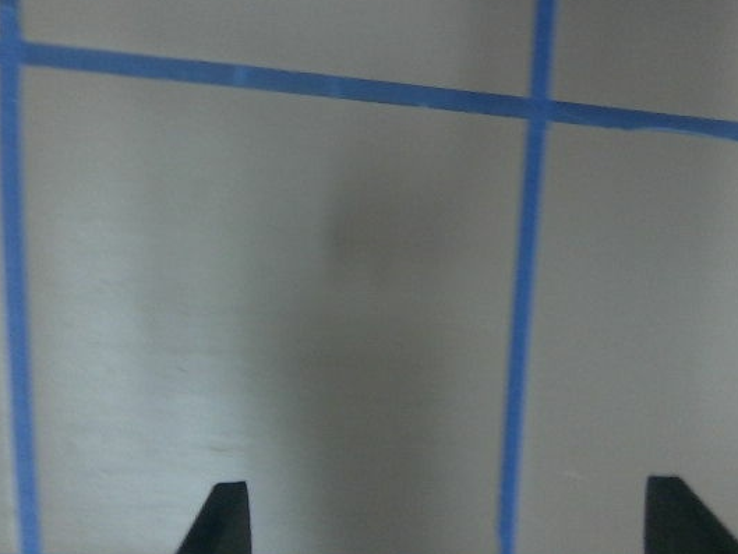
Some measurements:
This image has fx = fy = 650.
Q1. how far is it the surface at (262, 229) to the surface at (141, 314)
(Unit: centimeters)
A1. 7.0 cm

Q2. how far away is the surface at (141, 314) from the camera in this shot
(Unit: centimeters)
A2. 31.0 cm

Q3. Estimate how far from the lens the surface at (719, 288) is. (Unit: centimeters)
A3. 32.9 cm

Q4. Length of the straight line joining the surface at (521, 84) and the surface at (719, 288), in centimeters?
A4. 14.9 cm

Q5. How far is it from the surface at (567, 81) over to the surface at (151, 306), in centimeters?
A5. 22.5 cm

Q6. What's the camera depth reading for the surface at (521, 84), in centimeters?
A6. 30.4 cm

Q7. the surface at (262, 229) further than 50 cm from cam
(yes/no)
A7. no

